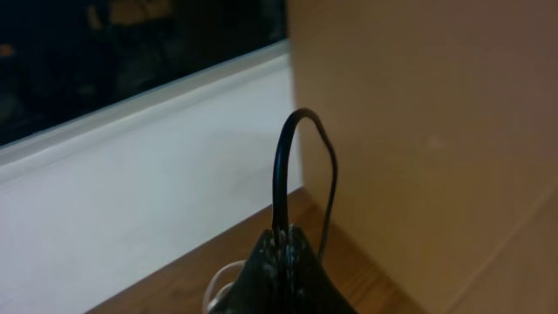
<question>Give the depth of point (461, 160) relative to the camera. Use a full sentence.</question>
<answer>From where the picture was taken, point (461, 160) is about 31.9 centimetres away.</answer>
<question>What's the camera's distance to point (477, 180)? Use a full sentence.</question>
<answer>The distance between the camera and point (477, 180) comes out to 31.4 centimetres.</answer>
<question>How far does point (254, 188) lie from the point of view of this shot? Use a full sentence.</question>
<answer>The distance from the camera to point (254, 188) is 68.3 centimetres.</answer>
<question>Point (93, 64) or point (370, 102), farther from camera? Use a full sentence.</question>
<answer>Between point (93, 64) and point (370, 102), the more distant from the lens is point (93, 64).</answer>
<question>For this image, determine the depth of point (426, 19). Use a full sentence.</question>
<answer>The range from the camera to point (426, 19) is 27.9 centimetres.</answer>
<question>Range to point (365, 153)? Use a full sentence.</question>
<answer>In this image, the depth of point (365, 153) is roughly 46.3 centimetres.</answer>
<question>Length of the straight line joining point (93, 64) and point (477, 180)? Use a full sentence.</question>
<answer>The distance separating point (93, 64) and point (477, 180) is roughly 67.1 centimetres.</answer>
